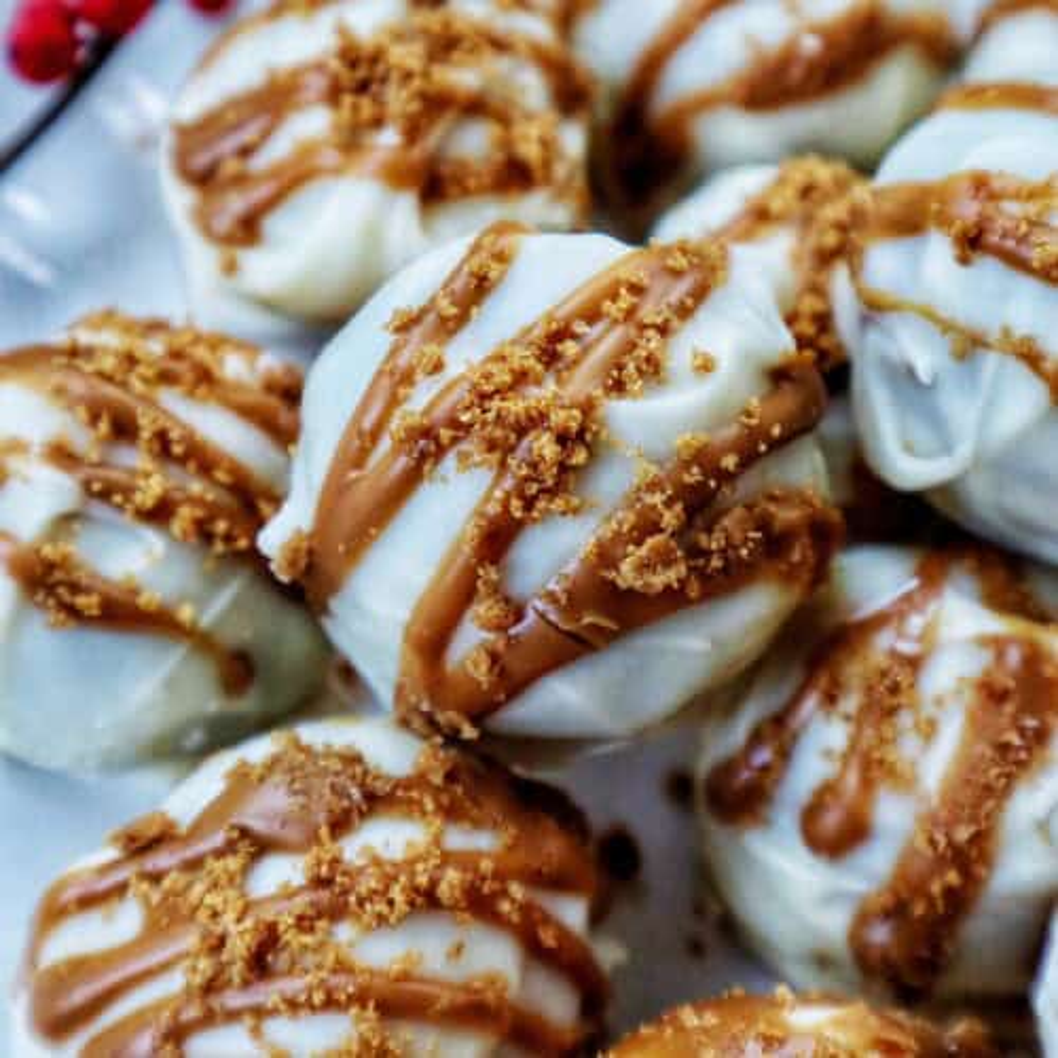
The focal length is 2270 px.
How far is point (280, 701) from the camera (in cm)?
17.6
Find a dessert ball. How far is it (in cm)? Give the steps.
Position in the image: (559, 485)
Edges: (280, 574), (822, 388)
Size in the image = sqrt((822 - 280)^2 + (574 - 388)^2) = 573 px
Actual size: about 3.8 cm
Distance from the camera = focal length * actual size / size in the image = 2270 * 3.8 / 573 = 15.1 cm
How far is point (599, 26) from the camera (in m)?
0.186
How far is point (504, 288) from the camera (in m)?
0.153
